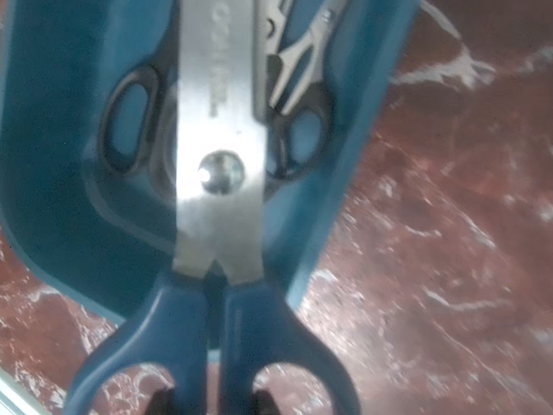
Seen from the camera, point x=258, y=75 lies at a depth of 7.5cm.
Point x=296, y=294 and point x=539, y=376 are 14.0cm apart.
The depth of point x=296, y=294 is 15.9cm.
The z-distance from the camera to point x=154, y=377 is 26.4cm.
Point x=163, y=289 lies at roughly 7.4cm from the camera.
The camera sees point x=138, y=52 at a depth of 21.3cm.
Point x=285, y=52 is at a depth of 19.8cm.
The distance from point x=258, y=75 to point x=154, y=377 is 24.5cm.
